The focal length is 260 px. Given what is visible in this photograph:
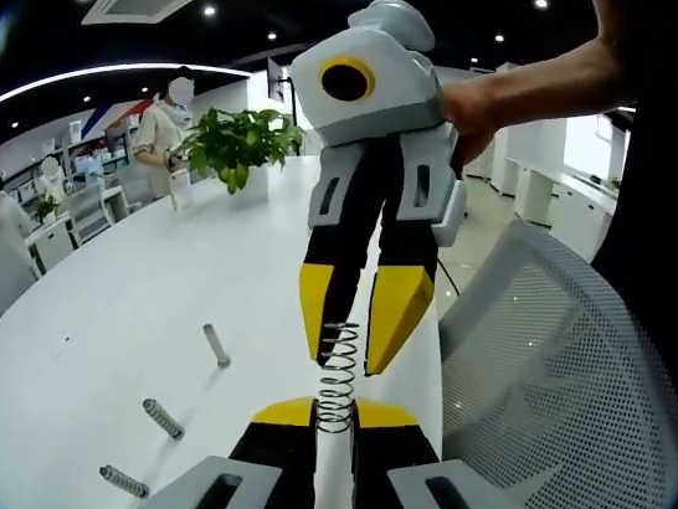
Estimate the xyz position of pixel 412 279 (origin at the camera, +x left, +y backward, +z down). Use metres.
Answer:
(-0.029, -0.100, 0.010)

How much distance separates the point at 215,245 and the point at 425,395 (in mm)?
516

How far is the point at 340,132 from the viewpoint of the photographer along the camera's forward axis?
144 millimetres

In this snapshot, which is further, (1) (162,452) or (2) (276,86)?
(2) (276,86)

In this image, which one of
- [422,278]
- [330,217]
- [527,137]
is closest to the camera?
[422,278]

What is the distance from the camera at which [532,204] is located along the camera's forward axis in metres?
2.704

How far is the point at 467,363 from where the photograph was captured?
0.269 metres

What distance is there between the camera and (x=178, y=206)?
83.0cm

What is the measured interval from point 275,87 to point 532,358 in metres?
2.248

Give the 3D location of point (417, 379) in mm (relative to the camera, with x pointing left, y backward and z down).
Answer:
(-83, -243, 129)

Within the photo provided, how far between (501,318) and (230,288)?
38.9cm

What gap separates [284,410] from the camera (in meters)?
0.084

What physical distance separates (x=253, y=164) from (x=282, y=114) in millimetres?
172

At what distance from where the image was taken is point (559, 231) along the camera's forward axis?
1916mm

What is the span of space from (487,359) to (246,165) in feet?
2.454

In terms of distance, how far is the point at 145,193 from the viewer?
2018mm

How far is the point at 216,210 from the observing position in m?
0.787

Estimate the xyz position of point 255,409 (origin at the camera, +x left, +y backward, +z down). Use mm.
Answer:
(83, -214, 149)

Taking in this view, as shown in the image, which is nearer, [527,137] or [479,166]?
[527,137]

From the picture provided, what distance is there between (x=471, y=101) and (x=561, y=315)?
0.200m

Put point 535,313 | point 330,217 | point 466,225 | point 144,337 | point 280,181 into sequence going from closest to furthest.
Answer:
point 330,217 → point 535,313 → point 144,337 → point 280,181 → point 466,225

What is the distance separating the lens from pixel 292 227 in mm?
610

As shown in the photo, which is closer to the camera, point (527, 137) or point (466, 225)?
point (466, 225)
